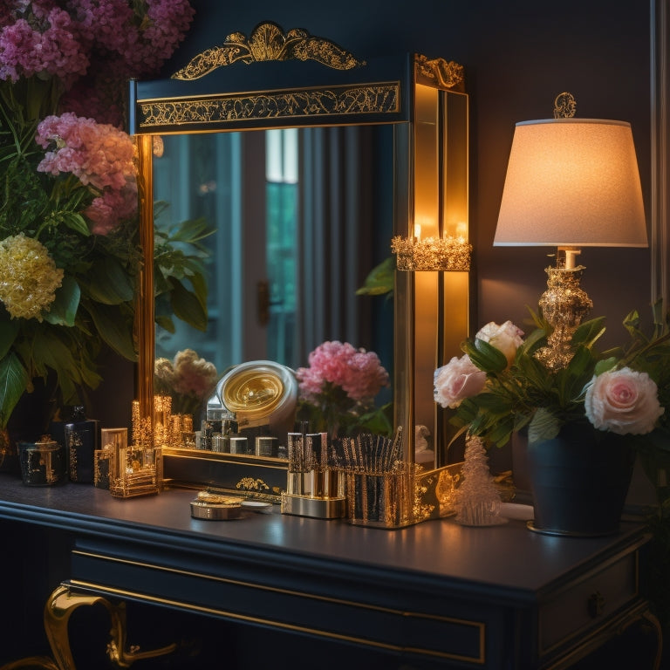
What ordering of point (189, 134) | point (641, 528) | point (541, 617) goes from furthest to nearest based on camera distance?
point (189, 134) → point (641, 528) → point (541, 617)

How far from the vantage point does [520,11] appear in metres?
2.37

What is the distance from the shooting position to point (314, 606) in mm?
1992

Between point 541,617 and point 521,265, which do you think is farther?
point 521,265

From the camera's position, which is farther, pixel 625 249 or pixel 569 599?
pixel 625 249

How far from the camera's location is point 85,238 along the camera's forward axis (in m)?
2.64

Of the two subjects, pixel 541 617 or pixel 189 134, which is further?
pixel 189 134

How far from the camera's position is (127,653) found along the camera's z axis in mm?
2625

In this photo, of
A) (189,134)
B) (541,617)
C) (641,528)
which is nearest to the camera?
(541,617)

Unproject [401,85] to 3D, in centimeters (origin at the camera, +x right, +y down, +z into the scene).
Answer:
(14, -51, 226)

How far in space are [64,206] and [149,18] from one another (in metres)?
0.52

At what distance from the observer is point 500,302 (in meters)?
2.44

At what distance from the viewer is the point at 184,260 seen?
266 cm

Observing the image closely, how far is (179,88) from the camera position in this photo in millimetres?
2539

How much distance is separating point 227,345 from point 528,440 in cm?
79

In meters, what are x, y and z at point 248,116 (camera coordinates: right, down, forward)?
(-0.19, -0.48, 2.46)

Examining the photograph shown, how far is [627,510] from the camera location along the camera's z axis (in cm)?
230

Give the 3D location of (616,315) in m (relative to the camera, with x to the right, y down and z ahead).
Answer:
(0.59, -0.04, 2.32)

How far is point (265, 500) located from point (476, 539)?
550 mm

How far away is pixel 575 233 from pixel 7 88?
144cm

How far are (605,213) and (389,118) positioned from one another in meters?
0.49

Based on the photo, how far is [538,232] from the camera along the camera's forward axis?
209 cm

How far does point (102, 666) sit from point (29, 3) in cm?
165
